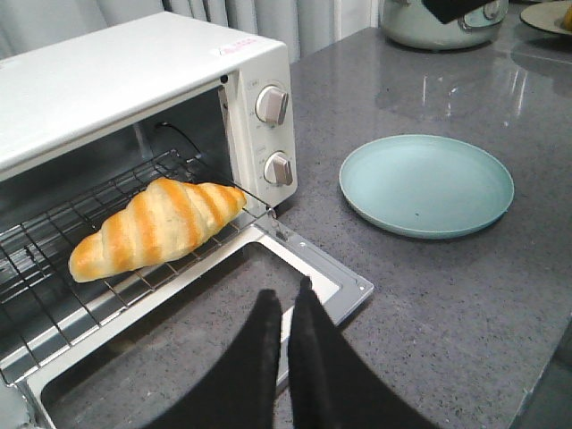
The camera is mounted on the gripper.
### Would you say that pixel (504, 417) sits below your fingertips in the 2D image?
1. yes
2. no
1.

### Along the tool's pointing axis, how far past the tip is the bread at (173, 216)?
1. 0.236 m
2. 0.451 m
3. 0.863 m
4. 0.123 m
1.

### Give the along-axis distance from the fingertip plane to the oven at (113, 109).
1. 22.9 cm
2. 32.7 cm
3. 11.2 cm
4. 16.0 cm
1.

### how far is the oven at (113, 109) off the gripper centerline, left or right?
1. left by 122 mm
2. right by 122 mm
1.

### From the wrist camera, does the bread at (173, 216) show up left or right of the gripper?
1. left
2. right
1.

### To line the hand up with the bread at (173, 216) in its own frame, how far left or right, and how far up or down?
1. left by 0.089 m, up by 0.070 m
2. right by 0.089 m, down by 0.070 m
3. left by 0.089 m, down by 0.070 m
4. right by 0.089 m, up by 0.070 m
3.

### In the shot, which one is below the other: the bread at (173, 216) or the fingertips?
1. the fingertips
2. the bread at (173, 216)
1.

